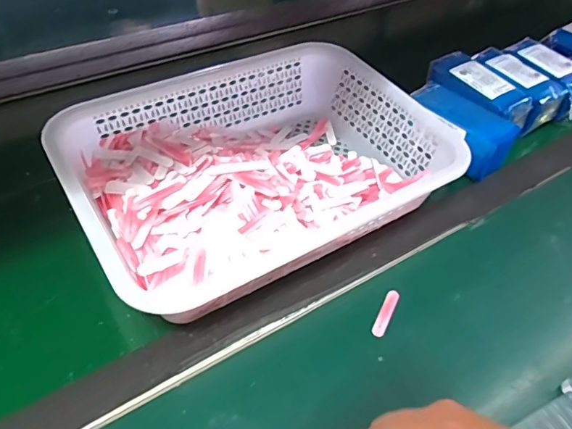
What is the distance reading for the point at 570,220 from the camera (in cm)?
52.8

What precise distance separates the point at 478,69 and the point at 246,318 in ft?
1.475

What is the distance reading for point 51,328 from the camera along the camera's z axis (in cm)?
41.7

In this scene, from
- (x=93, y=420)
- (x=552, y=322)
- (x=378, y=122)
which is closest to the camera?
(x=93, y=420)

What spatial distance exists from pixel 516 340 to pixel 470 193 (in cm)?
18.0

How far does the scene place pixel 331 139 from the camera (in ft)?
1.973

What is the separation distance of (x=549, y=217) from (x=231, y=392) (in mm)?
393

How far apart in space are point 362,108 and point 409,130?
77 mm

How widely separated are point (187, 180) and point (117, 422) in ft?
0.693

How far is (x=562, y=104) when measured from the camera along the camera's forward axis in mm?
629

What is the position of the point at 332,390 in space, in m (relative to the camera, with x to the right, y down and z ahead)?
(0.037, 0.141, 0.390)

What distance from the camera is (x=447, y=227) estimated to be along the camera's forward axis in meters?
0.517

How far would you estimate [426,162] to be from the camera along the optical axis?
52.6 centimetres

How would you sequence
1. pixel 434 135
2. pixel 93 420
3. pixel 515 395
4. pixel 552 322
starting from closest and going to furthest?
pixel 93 420, pixel 515 395, pixel 552 322, pixel 434 135

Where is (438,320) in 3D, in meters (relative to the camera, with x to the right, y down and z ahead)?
(0.139, 0.097, 0.440)

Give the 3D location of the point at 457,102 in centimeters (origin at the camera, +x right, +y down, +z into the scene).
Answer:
(20.8, -13.6, 58.6)

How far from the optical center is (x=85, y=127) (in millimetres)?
491

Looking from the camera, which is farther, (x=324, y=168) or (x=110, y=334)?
(x=324, y=168)

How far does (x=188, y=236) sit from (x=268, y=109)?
248 mm

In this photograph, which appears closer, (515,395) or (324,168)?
(515,395)

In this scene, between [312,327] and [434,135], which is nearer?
[312,327]

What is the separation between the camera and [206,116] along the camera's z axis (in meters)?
0.566

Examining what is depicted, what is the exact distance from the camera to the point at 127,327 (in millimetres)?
418
